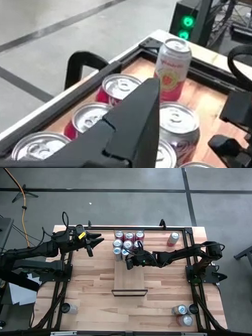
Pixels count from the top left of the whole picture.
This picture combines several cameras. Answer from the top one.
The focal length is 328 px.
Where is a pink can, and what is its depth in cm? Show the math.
Location: (172, 68)
Edges: (155, 66), (187, 73)
Apparent size = √((187 − 155)² + (73 − 66)²) = 33 px
Actual size ≈ 6.4 cm
Depth = focal length × actual size / apparent size = 328 × 6.4 / 33 = 63.6 cm
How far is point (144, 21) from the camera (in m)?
3.212
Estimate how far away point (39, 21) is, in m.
2.783
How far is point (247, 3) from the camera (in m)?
1.728
